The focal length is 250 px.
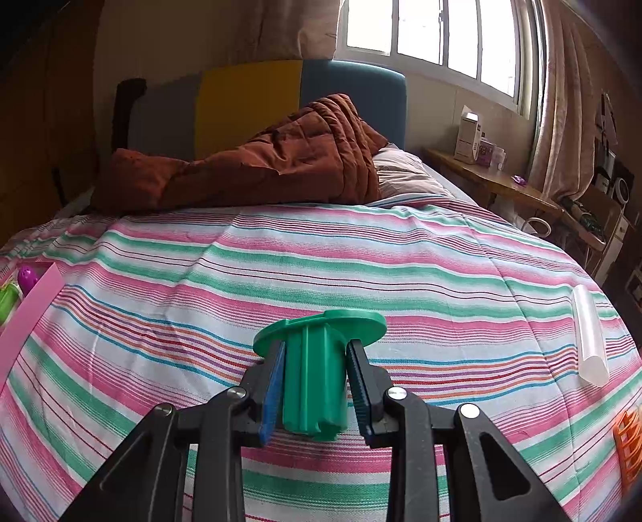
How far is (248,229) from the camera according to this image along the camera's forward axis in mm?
269

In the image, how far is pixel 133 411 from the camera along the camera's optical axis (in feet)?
0.334

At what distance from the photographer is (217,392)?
125 millimetres

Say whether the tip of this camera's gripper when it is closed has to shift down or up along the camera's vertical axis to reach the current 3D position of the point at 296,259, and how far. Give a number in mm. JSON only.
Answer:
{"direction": "up", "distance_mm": 56}

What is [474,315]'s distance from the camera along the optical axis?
0.182 m

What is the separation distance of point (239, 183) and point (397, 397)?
1.005 ft

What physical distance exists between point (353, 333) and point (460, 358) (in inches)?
3.67

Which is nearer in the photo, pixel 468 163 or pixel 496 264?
pixel 496 264

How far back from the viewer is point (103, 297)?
0.554 feet

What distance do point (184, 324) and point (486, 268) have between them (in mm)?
307

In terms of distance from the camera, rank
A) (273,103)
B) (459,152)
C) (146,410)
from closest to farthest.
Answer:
(146,410), (273,103), (459,152)

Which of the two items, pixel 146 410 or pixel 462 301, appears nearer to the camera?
pixel 146 410

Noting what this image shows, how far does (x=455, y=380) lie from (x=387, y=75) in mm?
935

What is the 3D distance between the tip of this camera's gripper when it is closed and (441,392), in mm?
86

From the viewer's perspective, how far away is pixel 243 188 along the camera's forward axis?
11.84 inches

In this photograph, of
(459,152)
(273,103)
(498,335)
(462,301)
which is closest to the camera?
(498,335)

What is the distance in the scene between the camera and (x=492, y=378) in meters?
0.134

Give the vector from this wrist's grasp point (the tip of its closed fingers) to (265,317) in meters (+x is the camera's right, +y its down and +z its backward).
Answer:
(-0.037, -0.010, -0.045)

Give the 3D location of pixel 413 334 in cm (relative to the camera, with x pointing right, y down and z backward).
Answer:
(7.1, 3.9, -16.7)

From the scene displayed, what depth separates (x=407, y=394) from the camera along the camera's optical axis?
7.6 cm

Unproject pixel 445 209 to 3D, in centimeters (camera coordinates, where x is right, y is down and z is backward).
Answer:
(21.1, -11.5, -34.8)

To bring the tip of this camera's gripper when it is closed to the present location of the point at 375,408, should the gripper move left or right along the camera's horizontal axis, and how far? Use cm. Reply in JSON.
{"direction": "right", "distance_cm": 1.9}

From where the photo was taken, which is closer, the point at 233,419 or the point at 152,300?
the point at 233,419

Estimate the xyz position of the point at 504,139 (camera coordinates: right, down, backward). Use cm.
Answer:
(103.8, -77.4, -88.0)

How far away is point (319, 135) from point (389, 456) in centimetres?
42.3

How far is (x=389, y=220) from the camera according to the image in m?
0.304
